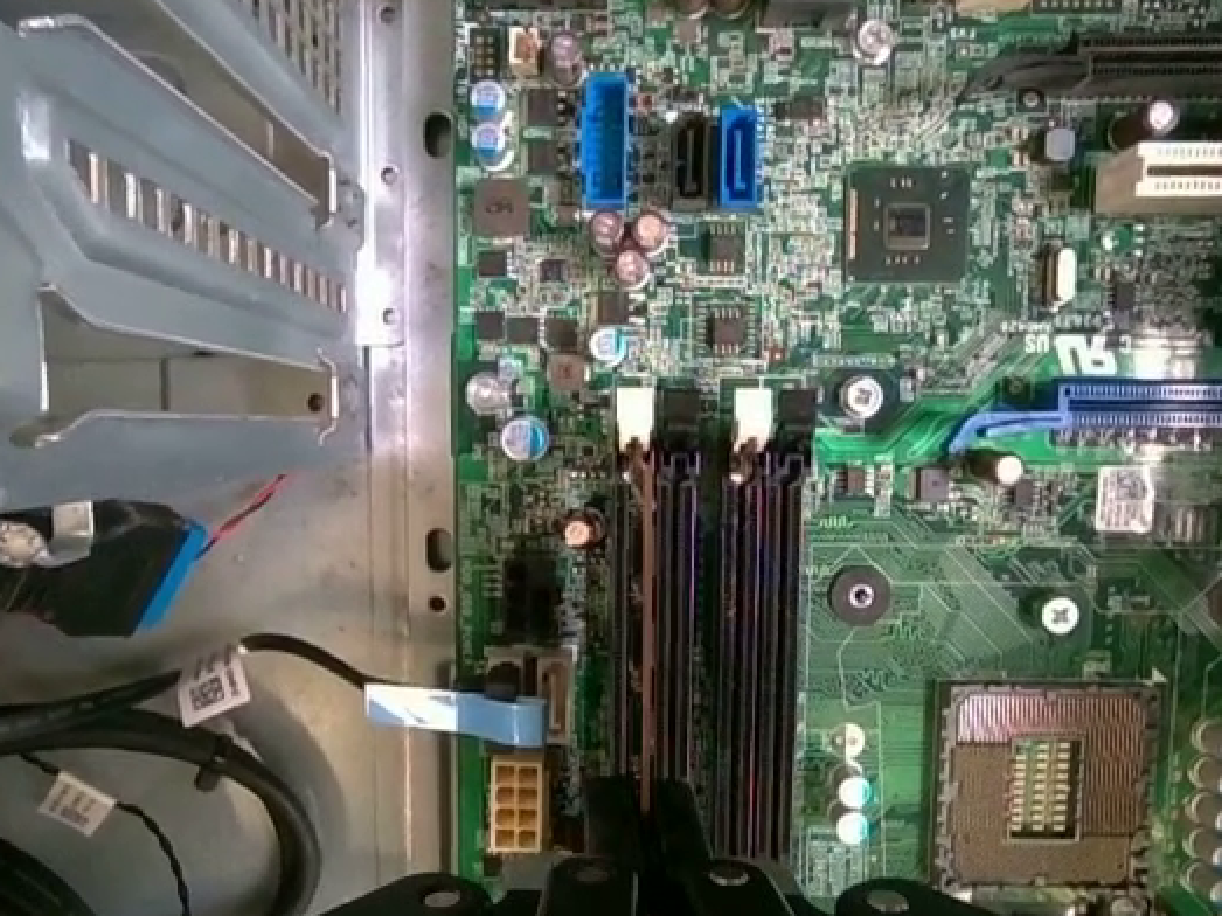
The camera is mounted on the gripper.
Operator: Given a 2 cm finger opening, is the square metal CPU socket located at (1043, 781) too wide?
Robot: Yes.
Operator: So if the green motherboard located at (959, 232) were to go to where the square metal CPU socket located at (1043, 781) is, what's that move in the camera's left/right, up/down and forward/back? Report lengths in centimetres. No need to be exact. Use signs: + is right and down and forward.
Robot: 2, 11, 1
